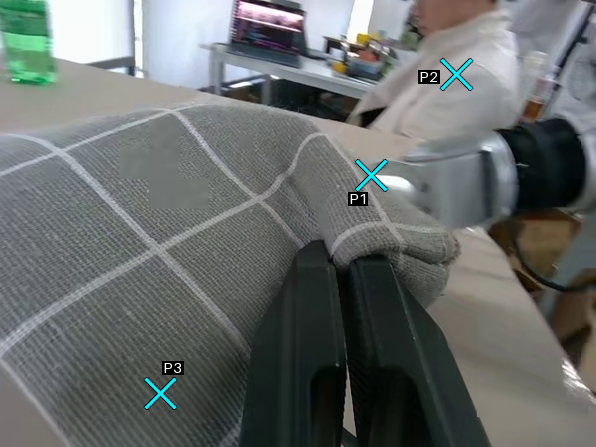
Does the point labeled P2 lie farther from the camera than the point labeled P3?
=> Yes.
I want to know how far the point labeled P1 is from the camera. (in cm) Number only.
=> 9.7
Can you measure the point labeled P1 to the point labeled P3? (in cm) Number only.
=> 7.0
